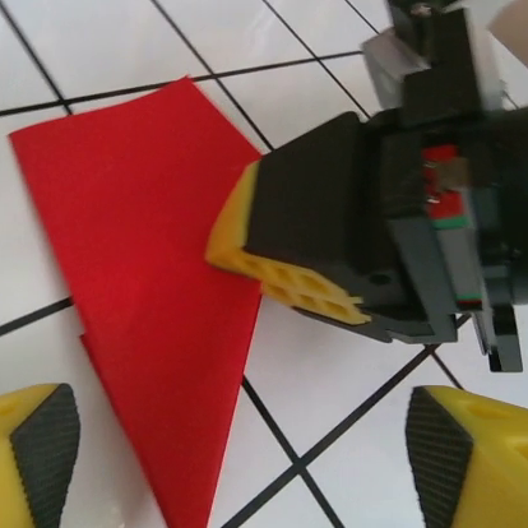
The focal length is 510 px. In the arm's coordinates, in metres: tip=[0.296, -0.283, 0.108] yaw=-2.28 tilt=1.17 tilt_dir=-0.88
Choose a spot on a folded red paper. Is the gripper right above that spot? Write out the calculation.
Folded red paper: pixel (149, 248)
Where the gripper would land: (124, 502)
Offset right in the image ≈ -0.005 m (as if seen from straight overhead; perspective puts the point's pixel right of the landing spot)
Offset up in the image ≈ 0.099 m
Image right, in the arm's axes = (cos(yaw), sin(yaw)) = (cos(-2.28), sin(-2.28)) = (-0.651, -0.759)
Image up, in the arm's axes = (-sin(yaw), cos(yaw)) = (0.759, -0.651)
Move = offset right × image right + offset up × image up = -0.005 × (-0.651, -0.759) + 0.099 × (0.759, -0.651) = (0.078, -0.061) m
Target = tip + move = (0.296, -0.283) + (0.078, -0.061) = (0.374, -0.344) m
Distance to move = √(0.078² + (-0.061)²) = 0.099 m
Lined up (within 0.02 m)? 0.099 ≥ 0.02, so no
